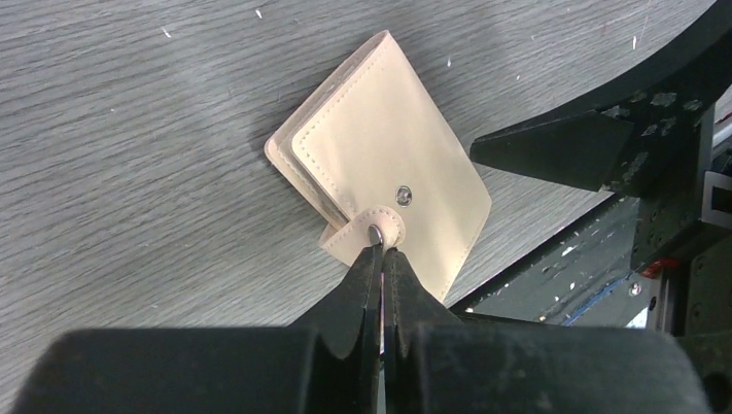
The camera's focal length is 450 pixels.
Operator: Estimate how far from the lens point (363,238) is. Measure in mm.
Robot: 151
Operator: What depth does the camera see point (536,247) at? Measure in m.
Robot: 0.281
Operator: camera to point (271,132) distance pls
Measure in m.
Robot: 0.184
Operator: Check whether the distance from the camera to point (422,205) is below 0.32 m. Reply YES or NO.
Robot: YES
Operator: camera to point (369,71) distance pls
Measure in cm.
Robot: 17.3
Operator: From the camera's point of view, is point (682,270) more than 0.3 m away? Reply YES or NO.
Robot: NO
